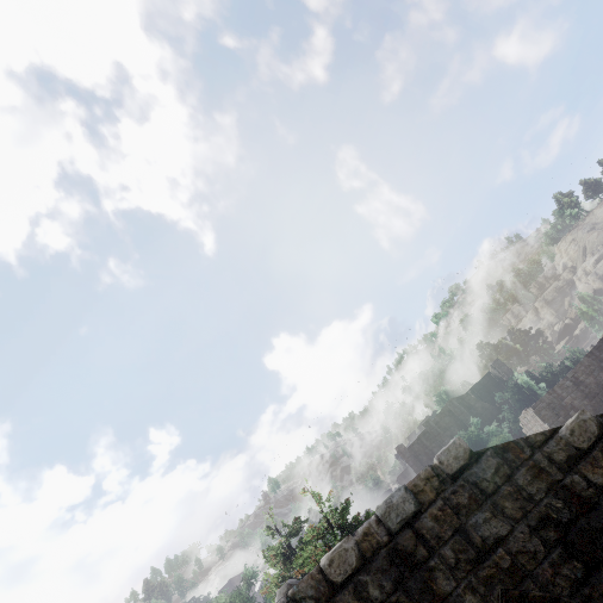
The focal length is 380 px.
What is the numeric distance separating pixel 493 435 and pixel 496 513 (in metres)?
40.8

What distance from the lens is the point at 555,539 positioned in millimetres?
5427

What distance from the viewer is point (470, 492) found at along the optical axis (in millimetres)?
5988

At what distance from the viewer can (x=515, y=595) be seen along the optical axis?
526cm

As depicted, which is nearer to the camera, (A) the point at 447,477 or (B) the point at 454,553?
(B) the point at 454,553

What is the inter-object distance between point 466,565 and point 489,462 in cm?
149

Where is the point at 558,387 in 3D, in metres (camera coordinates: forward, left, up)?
(29.87, -20.84, -6.96)

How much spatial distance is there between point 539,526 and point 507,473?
76cm

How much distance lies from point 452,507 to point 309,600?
2577 millimetres

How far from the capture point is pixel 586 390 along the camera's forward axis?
2935 centimetres

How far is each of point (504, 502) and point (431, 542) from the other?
1.28 metres

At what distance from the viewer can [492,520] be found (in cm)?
574

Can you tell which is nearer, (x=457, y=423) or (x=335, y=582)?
(x=335, y=582)

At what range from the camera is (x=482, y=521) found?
18.9 ft

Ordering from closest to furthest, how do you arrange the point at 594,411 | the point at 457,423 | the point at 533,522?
the point at 533,522, the point at 594,411, the point at 457,423

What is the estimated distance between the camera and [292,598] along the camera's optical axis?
5972 mm

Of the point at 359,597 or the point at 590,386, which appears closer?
the point at 359,597

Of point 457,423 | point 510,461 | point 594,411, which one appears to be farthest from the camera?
point 457,423

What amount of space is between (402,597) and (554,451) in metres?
3.22

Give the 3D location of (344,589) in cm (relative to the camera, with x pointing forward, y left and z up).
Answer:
(584, -68, -431)

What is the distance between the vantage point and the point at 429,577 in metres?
5.62

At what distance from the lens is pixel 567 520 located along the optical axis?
18.0 ft

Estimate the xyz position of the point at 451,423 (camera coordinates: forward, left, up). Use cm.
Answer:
(5104, -2045, -1647)
